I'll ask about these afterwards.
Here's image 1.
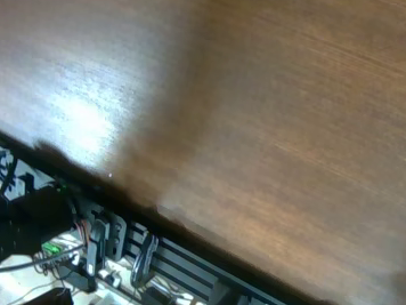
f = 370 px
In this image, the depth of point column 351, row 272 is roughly 13.9 inches.
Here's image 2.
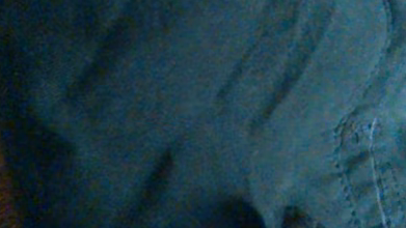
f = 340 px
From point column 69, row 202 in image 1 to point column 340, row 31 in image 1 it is 14.4 inches.
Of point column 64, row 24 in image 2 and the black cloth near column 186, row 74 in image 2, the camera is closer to point column 64, row 24 in image 2.
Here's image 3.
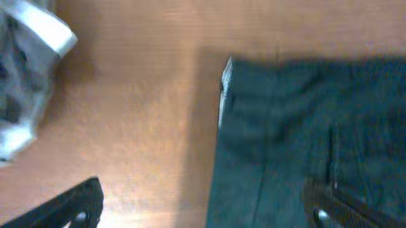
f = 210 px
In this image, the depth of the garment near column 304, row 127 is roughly 8.0 inches.
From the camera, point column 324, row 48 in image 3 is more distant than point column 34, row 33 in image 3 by 1.3 inches.
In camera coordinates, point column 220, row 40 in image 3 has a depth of 8.4 inches.
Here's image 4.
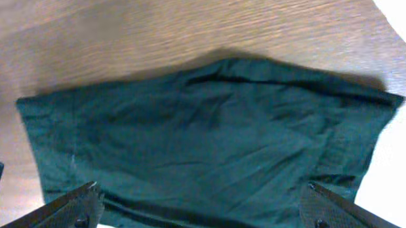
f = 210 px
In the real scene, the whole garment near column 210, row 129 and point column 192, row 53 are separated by 4.3 inches, point to point.
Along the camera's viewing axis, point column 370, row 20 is 9.0 inches out.
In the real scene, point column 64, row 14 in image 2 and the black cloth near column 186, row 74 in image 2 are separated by 1.8 inches, point to point.
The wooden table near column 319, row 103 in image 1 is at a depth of 12.9 inches.
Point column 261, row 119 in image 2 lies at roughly 5.6 inches from the camera.
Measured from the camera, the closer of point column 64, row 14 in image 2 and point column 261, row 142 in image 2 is point column 64, row 14 in image 2.
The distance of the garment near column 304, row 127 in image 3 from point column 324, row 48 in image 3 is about 3.3 inches.
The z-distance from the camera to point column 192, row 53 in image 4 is 11.5 inches.
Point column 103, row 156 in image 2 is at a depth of 3.9 inches.
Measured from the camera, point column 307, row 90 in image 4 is 10.3 inches away.
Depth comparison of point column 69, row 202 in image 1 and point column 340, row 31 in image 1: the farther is point column 69, row 202 in image 1.
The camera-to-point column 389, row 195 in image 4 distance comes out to 10.8 inches.
